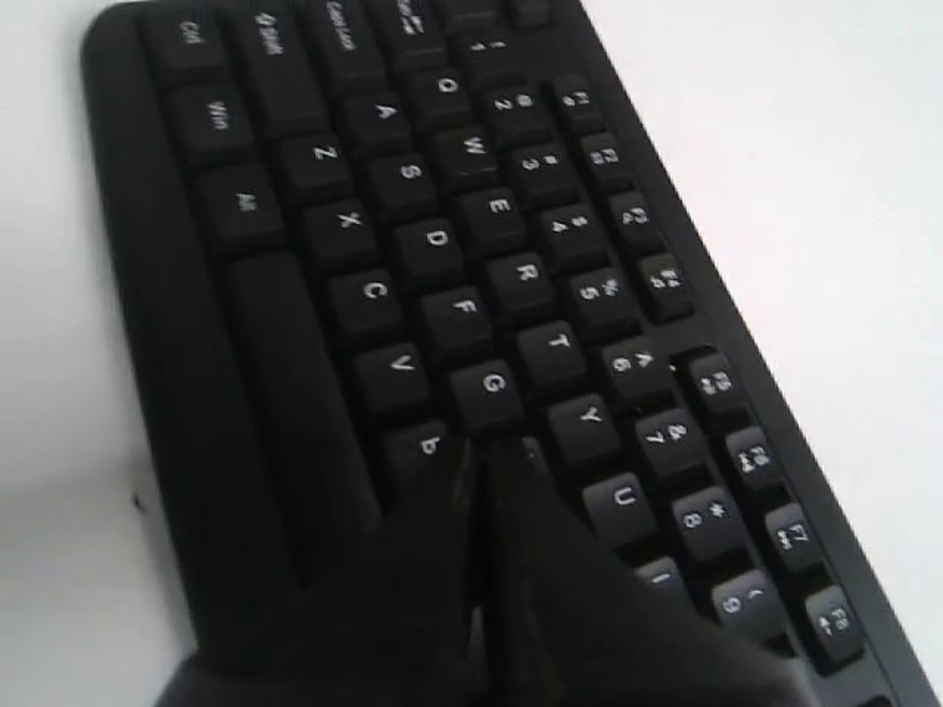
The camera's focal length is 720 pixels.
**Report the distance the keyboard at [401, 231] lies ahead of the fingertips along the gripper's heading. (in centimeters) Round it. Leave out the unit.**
7

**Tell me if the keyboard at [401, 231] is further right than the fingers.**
No

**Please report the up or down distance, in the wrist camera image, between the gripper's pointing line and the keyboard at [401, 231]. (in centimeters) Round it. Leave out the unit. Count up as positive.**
+3

